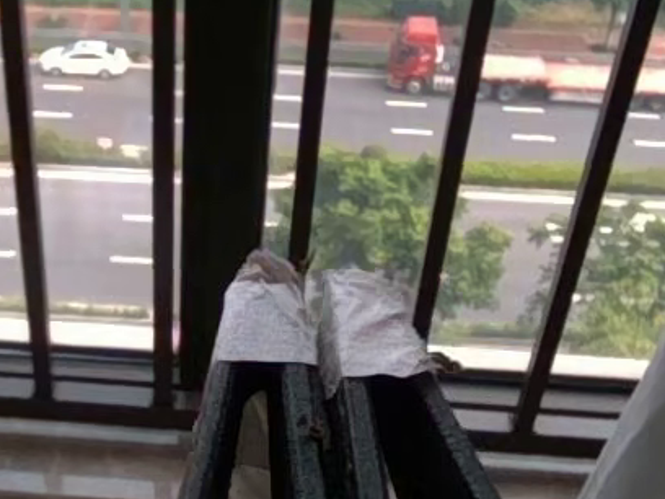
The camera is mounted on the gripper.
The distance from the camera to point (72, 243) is 42 in.
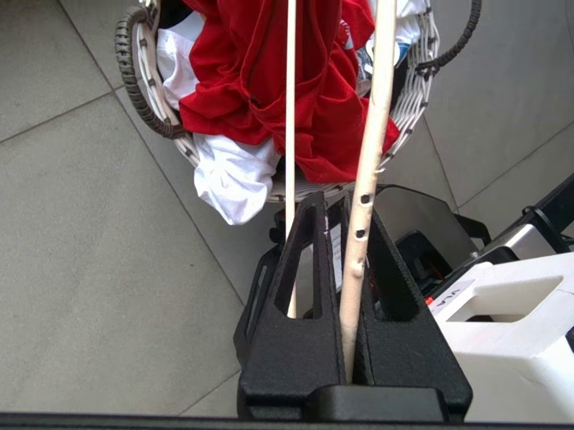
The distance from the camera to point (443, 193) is 40 in.
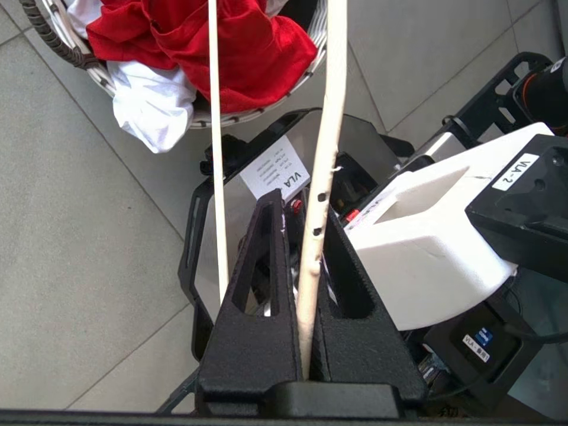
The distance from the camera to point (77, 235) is 28 in.
